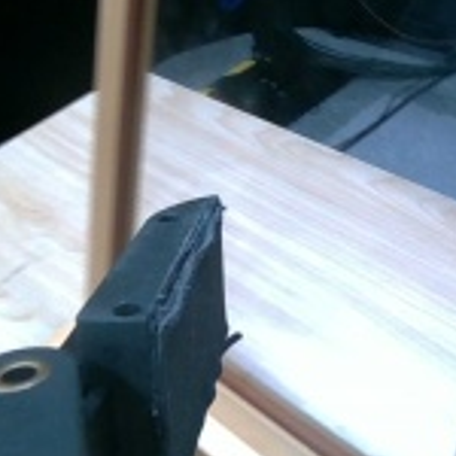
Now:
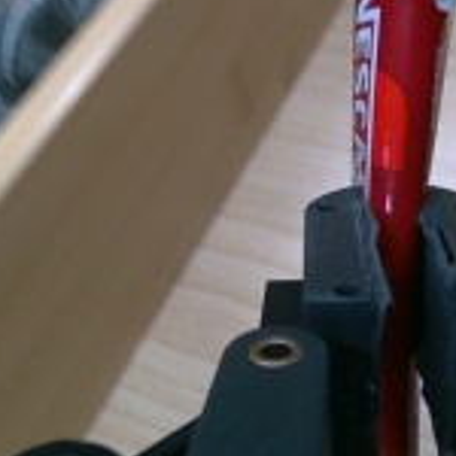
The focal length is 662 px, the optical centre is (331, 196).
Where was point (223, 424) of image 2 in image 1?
on the gripper
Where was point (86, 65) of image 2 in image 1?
out of view
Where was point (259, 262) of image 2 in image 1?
out of view
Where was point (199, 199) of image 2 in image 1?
out of view
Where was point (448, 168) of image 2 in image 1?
out of view
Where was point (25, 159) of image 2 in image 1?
out of view
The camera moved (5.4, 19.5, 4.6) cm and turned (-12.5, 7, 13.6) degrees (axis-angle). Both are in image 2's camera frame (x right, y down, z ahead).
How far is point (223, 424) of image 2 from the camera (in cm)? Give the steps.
Same point in image 1: it moves with the camera, so can't triangulate
Estimated depth ≈ 6.1 cm
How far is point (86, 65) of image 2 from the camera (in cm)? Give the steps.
Same point in image 1: out of view, so can't triangulate
Estimated depth ≈ 15.1 cm
